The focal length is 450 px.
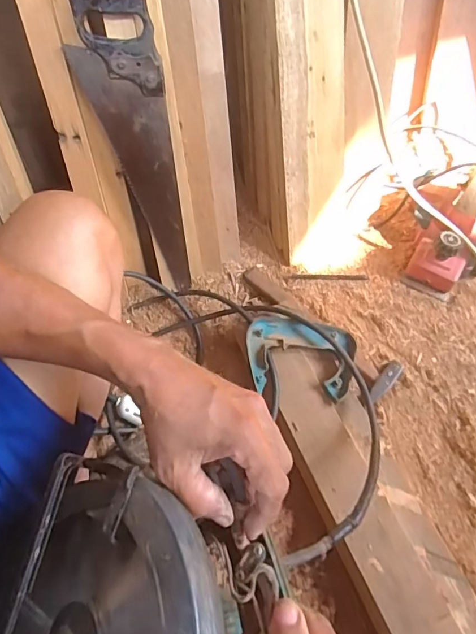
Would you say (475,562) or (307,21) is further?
(475,562)

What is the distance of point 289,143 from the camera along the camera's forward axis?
0.682 meters

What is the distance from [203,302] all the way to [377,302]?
0.970 feet

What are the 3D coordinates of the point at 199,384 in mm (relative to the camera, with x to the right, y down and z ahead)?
(-32, 45, 359)

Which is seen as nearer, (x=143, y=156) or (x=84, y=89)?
(x=84, y=89)

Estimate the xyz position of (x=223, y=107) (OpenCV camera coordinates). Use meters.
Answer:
(-0.022, -0.308, 0.609)

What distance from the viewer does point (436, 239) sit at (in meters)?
0.779

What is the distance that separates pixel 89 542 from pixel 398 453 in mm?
469

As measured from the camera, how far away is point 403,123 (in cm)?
97.3

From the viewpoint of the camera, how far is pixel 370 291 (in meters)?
0.814

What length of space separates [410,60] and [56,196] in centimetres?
85.0

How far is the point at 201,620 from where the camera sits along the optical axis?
11.73 inches

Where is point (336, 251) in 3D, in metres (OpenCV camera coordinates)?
(0.172, -0.129, 0.824)

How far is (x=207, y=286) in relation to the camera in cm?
78.7

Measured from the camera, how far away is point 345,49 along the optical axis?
24.95 inches

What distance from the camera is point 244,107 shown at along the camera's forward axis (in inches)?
31.30

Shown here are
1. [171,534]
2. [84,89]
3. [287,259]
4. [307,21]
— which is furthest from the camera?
[287,259]

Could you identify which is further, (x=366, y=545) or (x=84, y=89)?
(x=366, y=545)

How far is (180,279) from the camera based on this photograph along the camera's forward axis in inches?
30.25

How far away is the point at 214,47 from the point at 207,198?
226mm

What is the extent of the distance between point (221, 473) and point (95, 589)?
11.9 cm

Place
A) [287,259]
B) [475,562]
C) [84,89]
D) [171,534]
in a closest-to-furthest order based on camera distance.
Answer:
[171,534] < [84,89] < [475,562] < [287,259]

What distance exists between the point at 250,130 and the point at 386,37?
272 mm
